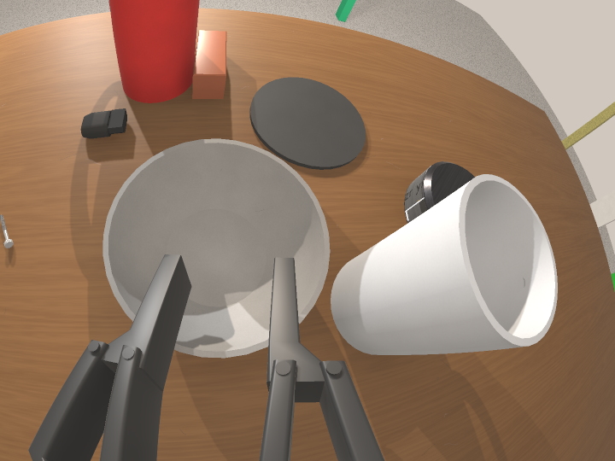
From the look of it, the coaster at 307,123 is twenty-three centimetres from the camera.
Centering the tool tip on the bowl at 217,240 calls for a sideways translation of two centimetres left.
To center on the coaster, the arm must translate right.
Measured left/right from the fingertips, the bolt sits sixteen centimetres left.
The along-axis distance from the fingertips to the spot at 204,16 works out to twenty-seven centimetres.
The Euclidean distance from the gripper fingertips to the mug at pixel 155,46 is sixteen centimetres.
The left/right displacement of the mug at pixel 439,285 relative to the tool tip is eight centimetres right.
